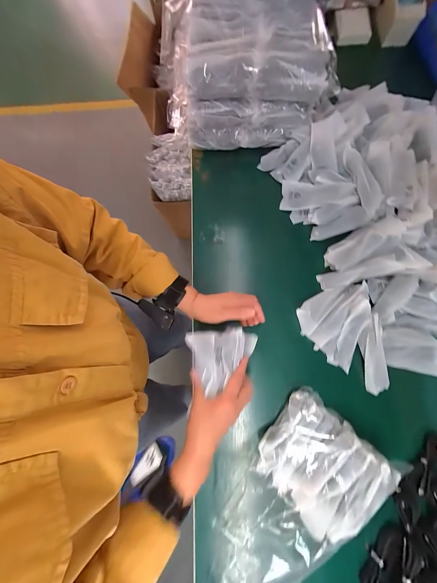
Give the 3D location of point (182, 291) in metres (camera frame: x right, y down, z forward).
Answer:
(-0.057, -0.002, 0.417)

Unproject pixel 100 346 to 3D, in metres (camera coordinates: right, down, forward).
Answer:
(-0.110, 0.052, 0.241)

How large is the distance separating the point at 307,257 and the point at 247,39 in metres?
0.419

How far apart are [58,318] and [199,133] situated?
51.3 centimetres

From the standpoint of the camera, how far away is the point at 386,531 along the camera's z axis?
1.389 ft

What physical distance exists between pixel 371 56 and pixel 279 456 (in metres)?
0.971

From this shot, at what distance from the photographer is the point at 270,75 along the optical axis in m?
0.397

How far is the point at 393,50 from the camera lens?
22.07 inches

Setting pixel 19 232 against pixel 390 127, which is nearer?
pixel 19 232

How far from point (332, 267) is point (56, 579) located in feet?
1.762

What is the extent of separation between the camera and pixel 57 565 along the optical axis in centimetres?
16.3

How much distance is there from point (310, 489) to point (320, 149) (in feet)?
2.031

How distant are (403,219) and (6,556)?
61.0 centimetres

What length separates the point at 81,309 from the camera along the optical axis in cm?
22.4

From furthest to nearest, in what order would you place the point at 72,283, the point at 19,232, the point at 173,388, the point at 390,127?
the point at 173,388 > the point at 390,127 > the point at 72,283 > the point at 19,232

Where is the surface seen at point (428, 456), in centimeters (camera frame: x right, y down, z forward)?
(39.2, 30.5, 42.1)

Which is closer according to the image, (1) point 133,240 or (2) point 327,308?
(1) point 133,240

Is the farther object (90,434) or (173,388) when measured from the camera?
(173,388)

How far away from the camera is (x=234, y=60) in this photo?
0.392m

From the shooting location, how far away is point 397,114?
1.492 ft

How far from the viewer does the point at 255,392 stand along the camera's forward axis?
19.66 inches

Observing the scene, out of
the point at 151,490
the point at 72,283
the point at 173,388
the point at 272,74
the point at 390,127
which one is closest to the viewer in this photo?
the point at 72,283

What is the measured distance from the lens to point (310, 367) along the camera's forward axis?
484 millimetres
